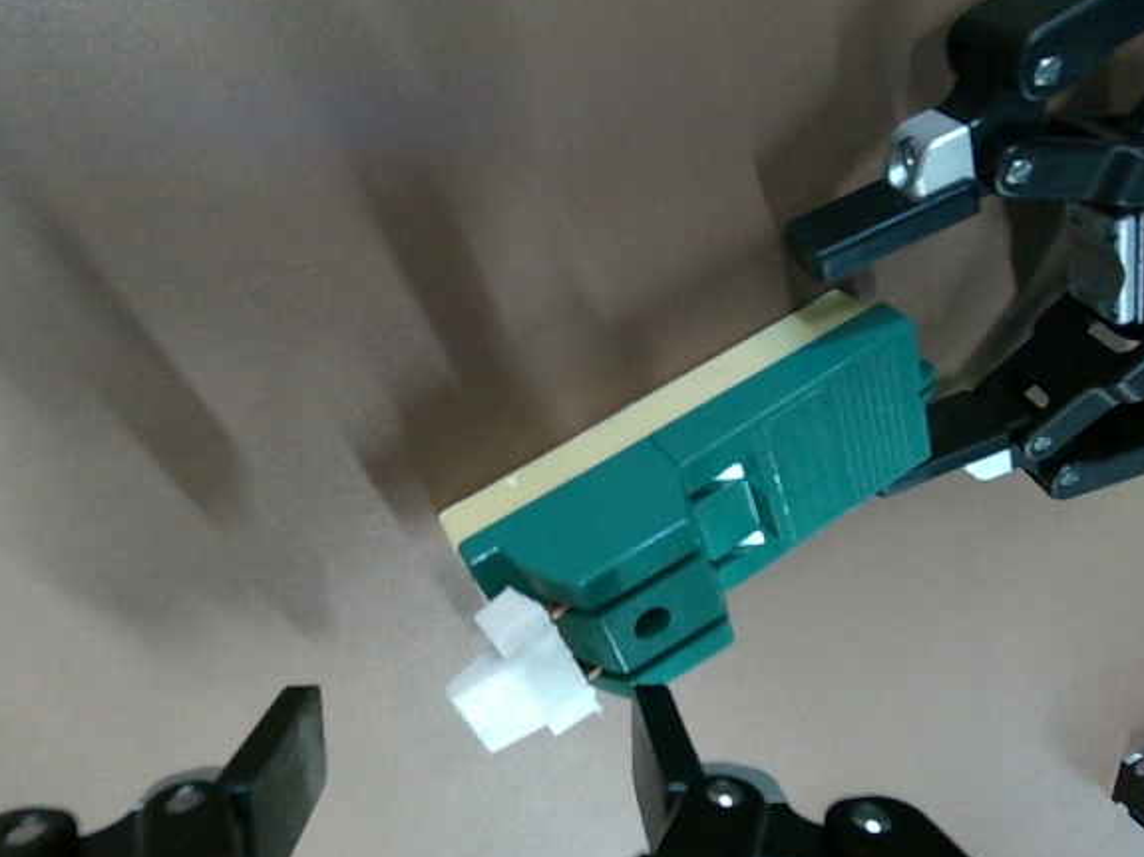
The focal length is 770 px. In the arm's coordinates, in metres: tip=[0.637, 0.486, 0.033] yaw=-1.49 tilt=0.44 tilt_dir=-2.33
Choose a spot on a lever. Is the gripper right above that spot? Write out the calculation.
Lever: pixel (522, 685)
Spot straight below the gripper: (479, 734)
Gap right in the picture ≈ 0.009 m
Gap up in the picture ≈ 0.012 m
Picture right, in the arm's axes = (cos(yaw), sin(yaw)) = (cos(-1.49), sin(-1.49)) = (0.081, -0.997)
Picture up, in the arm's axes = (-sin(yaw), cos(yaw)) = (0.997, 0.081)
Move = gap right × picture right + gap up × picture up = 0.009 × (0.081, -0.997) + 0.012 × (0.997, 0.081) = (0.013, -0.008) m
Goal = tip + move = (0.637, 0.486) + (0.013, -0.008) = (0.650, 0.478) m
Distance to move = √(0.013² + (-0.008)²) = 0.015 m
Lined up (within 0.02 m)? 0.015 < 0.02, so yes
